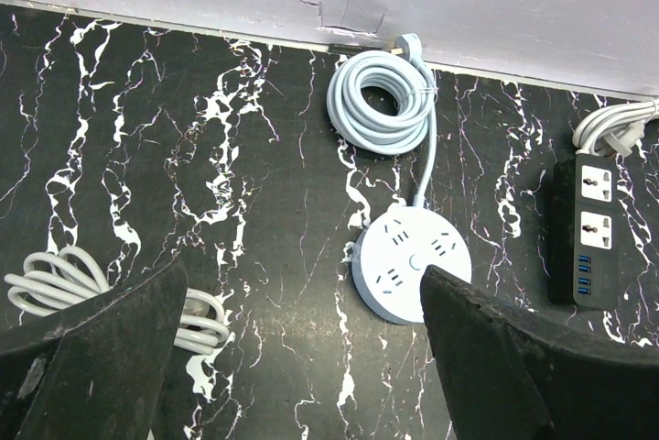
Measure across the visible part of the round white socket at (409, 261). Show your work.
Actual size ≈ 11.2 cm
Opposite edges: (364, 300), (452, 225)
Size in pixels = √((452 − 364)² + (300 − 225)²) = 116 px
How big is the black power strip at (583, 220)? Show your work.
Actual size ≈ 15.5 cm
Opposite edges: (581, 304), (586, 154)
Size in pixels = √((586 − 581)² + (304 − 154)²) = 150 px
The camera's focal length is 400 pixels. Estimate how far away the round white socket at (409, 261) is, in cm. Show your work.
Depth = focal length × actual size ÷ size in pixels = 400 × 11.2 ÷ 116 = 38.6 cm
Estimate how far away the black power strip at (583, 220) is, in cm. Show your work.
Depth = focal length × actual size ÷ size in pixels = 400 × 15.5 ÷ 150 = 41.3 cm
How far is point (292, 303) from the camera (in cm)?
36.2
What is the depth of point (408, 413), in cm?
35.0
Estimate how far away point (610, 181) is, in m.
0.404
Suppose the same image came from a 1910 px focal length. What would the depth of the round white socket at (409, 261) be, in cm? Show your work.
Depth = focal length × actual size ÷ size in pixels = 1910 × 11.2 ÷ 116 = 184.4 cm
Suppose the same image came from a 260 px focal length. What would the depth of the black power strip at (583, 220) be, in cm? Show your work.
Depth = focal length × actual size ÷ size in pixels = 260 × 15.5 ÷ 150 = 26.9 cm
